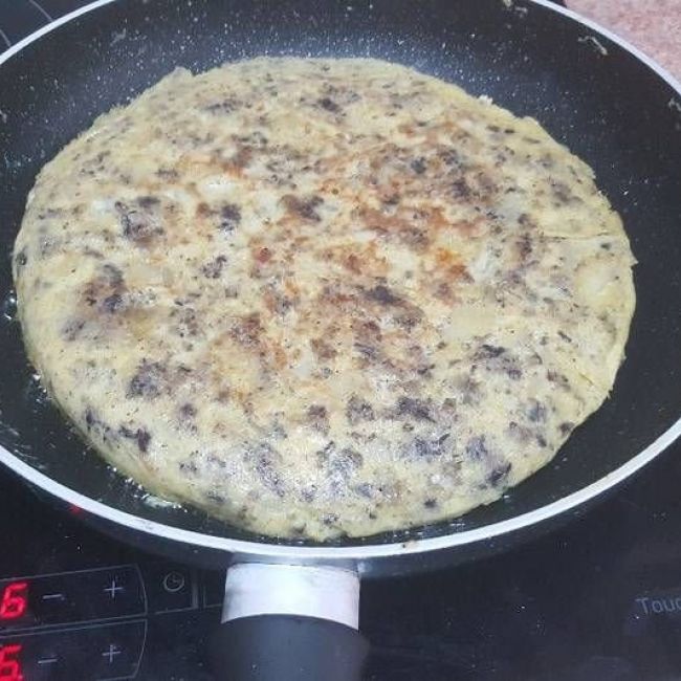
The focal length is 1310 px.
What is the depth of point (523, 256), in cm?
45.2
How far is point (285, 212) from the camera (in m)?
0.461
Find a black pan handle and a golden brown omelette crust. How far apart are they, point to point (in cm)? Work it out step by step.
Black pan handle: pixel (287, 651), depth ≈ 35.2 cm
Golden brown omelette crust: pixel (324, 293), depth ≈ 43.7 cm
Gap across the image ≈ 9.9 cm
Depth gap = 43.7 - 35.2 = 8.5 cm
Distance = √(gap across the image² + depth gap²) = √(9.9² + 8.5²) = 13.0 cm
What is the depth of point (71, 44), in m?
0.514
